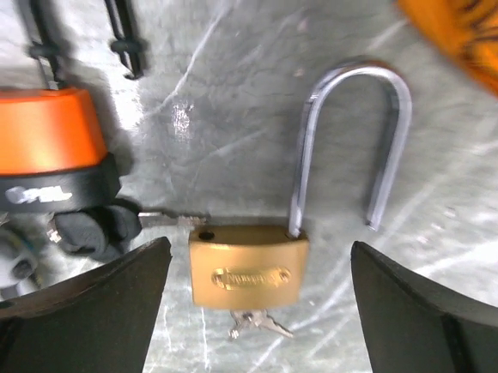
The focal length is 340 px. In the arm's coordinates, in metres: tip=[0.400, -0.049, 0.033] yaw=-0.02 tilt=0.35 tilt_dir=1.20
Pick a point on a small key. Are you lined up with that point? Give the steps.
Small key: at (246, 319)
Spot straight below the gripper: (258, 230)
Error right in the picture ≈ -0.009 m
Error up in the picture ≈ -0.071 m
Picture right, in the arm's axes = (cos(yaw), sin(yaw)) = (cos(-0.02), sin(-0.02)) = (1.000, -0.020)
Picture up, in the arm's axes = (-sin(yaw), cos(yaw)) = (0.020, 1.000)
Move = error right · picture right + error up · picture up = -0.009 · (1.000, -0.020) + (-0.071) · (0.020, 1.000) = (-0.010, -0.071) m
Target = tip + move = (0.400, -0.049) + (-0.010, -0.071) = (0.390, -0.120) m
Distance to move = √((-0.010)² + (-0.071)²) = 0.072 m
Lined up (within 0.02 m)? 0.072 ≥ 0.02, so no
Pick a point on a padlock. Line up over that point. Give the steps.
Padlock: at (246, 267)
Spot straight below the gripper: (258, 230)
Error right in the picture ≈ -0.007 m
Error up in the picture ≈ -0.017 m
Picture right, in the arm's axes = (cos(yaw), sin(yaw)) = (cos(-0.02), sin(-0.02)) = (1.000, -0.020)
Picture up, in the arm's axes = (-sin(yaw), cos(yaw)) = (0.020, 1.000)
Move = error right · picture right + error up · picture up = -0.007 · (1.000, -0.020) + (-0.017) · (0.020, 1.000) = (-0.007, -0.017) m
Target = tip + move = (0.400, -0.049) + (-0.007, -0.017) = (0.393, -0.066) m
Distance to move = √((-0.007)² + (-0.017)²) = 0.018 m
Lined up before moving (within 0.02 m)? 0.018 < 0.02, so yes
